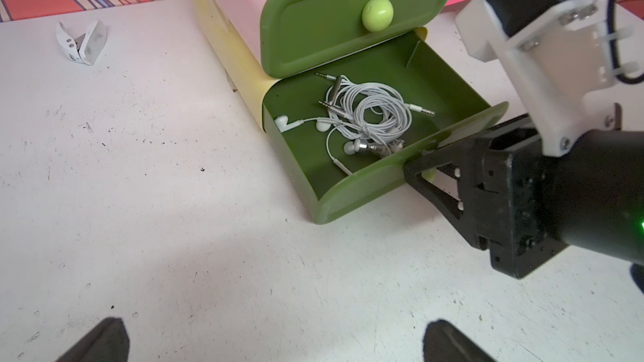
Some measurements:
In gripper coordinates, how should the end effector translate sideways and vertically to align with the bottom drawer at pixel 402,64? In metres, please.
right by 0.144 metres and up by 0.032 metres
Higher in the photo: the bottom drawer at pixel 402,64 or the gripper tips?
the bottom drawer at pixel 402,64
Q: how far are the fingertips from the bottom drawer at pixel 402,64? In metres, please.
about 0.340 metres
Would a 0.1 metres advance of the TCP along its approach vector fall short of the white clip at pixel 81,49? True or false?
true
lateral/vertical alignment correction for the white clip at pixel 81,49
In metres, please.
left by 0.231 metres and up by 0.049 metres
